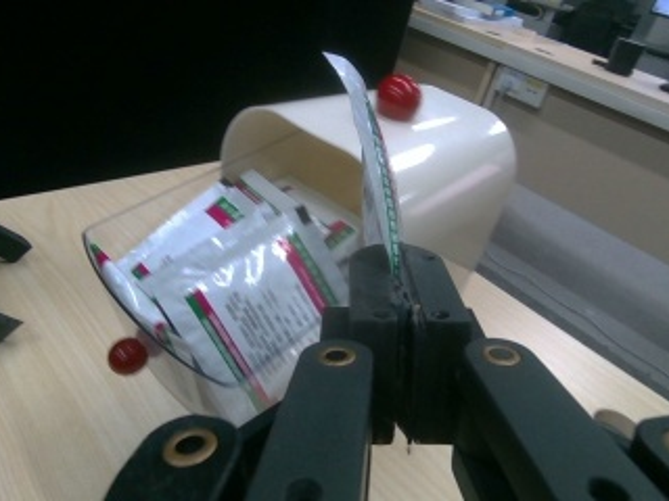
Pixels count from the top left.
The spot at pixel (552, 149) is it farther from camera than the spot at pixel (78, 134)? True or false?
True

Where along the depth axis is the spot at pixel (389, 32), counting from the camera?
1457 mm

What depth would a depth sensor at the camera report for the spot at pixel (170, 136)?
1089 mm

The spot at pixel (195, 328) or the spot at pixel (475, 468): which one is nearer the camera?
The spot at pixel (475, 468)

